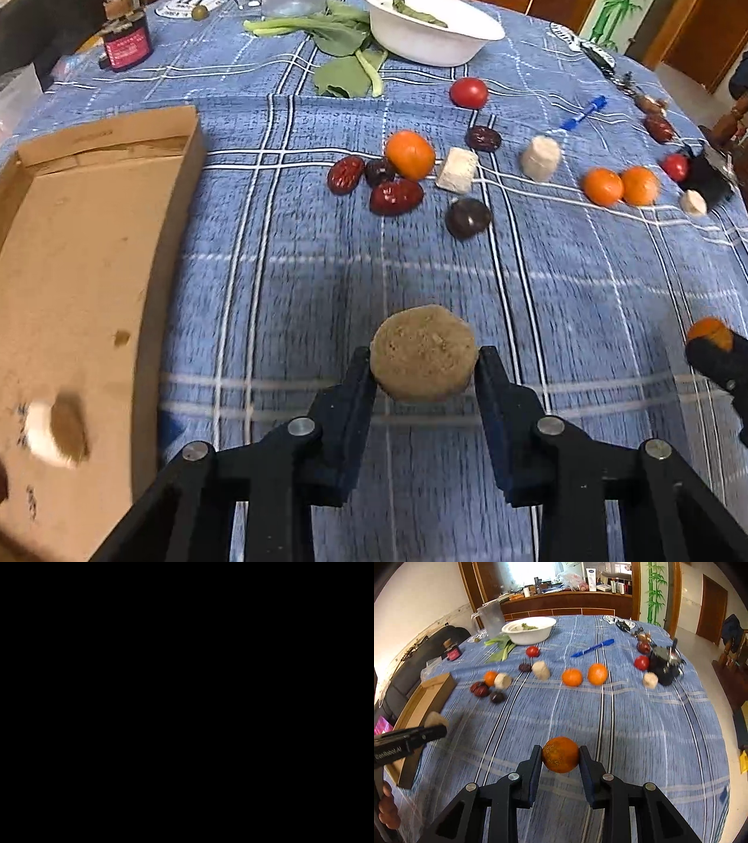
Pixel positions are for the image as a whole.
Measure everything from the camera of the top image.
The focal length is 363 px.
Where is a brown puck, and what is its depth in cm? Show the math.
Location: (423, 362)
Edge pixels: (370, 353), (477, 353)
Apparent size = 477 - 370 = 107 px
Real size ≈ 3.2 cm
Distance = focal length × real size / apparent size = 363 × 3.2 / 107 = 10.9 cm
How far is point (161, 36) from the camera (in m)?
0.297
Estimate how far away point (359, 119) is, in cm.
26.0
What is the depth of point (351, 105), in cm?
25.0
